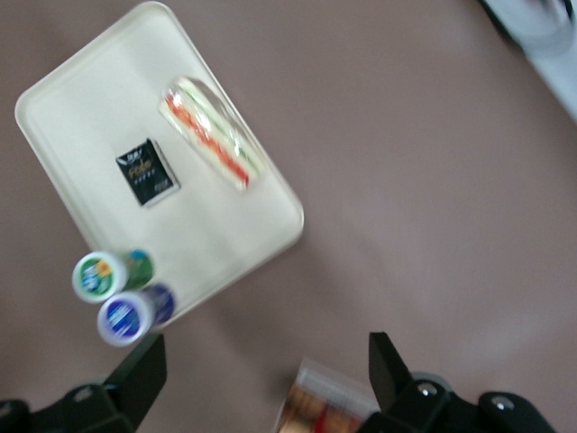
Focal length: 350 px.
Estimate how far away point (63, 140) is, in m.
0.48
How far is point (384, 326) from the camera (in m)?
0.44
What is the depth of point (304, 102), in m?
0.45
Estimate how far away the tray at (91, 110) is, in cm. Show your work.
Real size ≈ 38.9 cm
Edges: (78, 52), (233, 281)
Size in the image = sqrt((233 - 78)^2 + (281 - 52)^2) = 277 px
Depth = focal length * real size / size in the image = 350 * 38.9 / 277 = 49.2 cm
